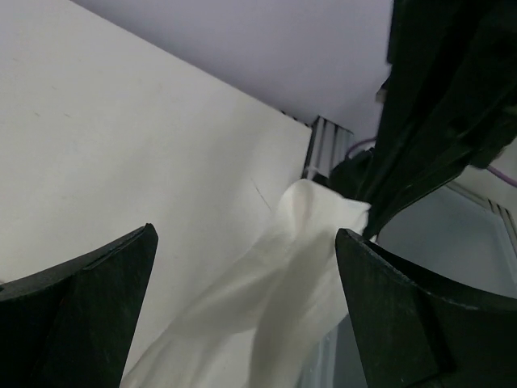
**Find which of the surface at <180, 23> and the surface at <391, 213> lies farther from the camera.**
surface at <180, 23>

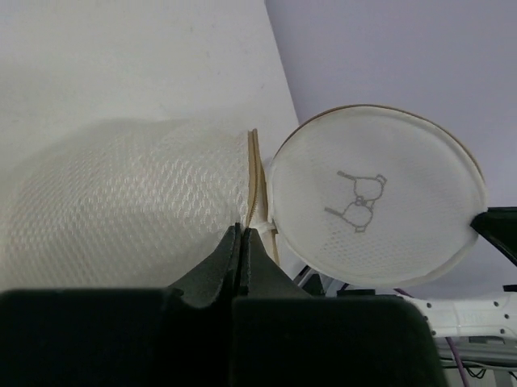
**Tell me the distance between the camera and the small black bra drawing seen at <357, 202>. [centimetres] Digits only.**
22.4

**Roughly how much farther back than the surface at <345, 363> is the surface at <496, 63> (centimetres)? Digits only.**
50.6

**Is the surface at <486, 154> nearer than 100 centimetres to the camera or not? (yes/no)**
yes

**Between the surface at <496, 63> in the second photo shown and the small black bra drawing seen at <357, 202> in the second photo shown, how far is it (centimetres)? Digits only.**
51.4

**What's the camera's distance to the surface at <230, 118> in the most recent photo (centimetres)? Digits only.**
46.1

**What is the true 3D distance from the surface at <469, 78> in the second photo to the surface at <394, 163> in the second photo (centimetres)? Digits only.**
49.0

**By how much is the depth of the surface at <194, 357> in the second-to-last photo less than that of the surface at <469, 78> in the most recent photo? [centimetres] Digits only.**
21.4

